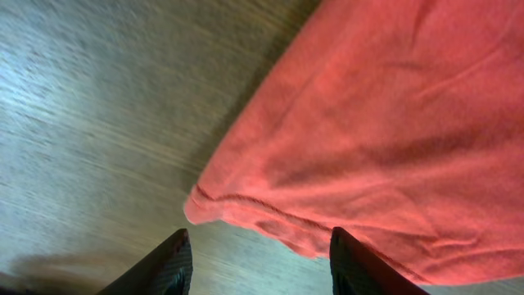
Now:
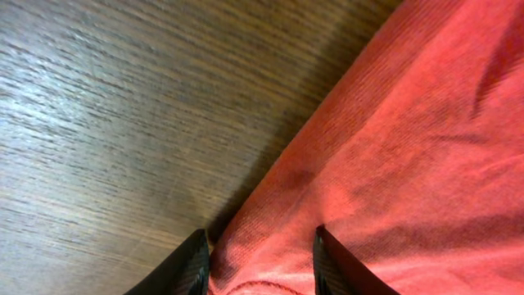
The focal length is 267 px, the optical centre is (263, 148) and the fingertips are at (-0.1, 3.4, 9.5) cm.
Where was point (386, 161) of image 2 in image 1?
[350, 85]
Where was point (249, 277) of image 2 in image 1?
[237, 189]
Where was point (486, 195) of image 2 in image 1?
[424, 119]
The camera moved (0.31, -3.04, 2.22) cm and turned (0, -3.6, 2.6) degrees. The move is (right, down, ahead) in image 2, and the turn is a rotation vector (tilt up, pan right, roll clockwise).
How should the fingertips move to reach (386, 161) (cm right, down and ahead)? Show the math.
In image 1: (350, 85)
Lens distortion: small
Corrected for the turn = (350, 85) rotated by (0, 3.6, -2.6) degrees = (366, 79)
Parallax in y = 79 - 161 = -82 px
Pixels from centre = 79 - 148 = -69 px
Depth = (focal length * move down - pixels from centre * move ahead) / parallax = (267 * (-3.04) - (-69) * 2.22) / (-82) = (-811.68 - (-153.18)) / (-82) = -658.5 / (-82) = 8.0 cm
Right of the camera = (x - centre x) * depth / focal length = (386 - 263) * 8.0 / 267 = 3.7 cm
Down from the camera = (y - centre y) * depth / focal length = (161 - 148) * 8.0 / 267 = 0.4 cm
Offset = (right, down, depth) - fingertips = (3.7, 0.4, 8.0) - (-0.1, 3.4, 9.5) = (3.8, -3.0, -1.5) cm
Between the fingers? no
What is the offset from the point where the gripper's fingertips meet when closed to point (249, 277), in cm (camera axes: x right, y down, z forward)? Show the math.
In image 1: (237, 189)
Lens distortion: small
Corrected for the turn = (237, 189) rotated by (0, 3.6, -2.6) degrees = (256, 190)
Parallax in y = 190 - 277 = -87 px
Pixels from centre = 190 - 148 = 42 px
Depth = (focal length * move down - pixels from centre * move ahead) / parallax = (267 * (-3.04) - 42 * 2.22) / (-87) = (-811.68 - 93.24) / (-87) = -904.92 / (-87) = 10.4 cm
Right of the camera = (x - centre x) * depth / focal length = (249 - 263) * 10.4 / 267 = -0.5 cm
Down from the camera = (y - centre y) * depth / focal length = (277 - 148) * 10.4 / 267 = 5.0 cm
Offset = (right, down, depth) - fingertips = (-0.5, 5.0, 10.4) - (-0.1, 3.4, 9.5) = (-0.4, 1.6, 0.9) cm
Between the fingers? no
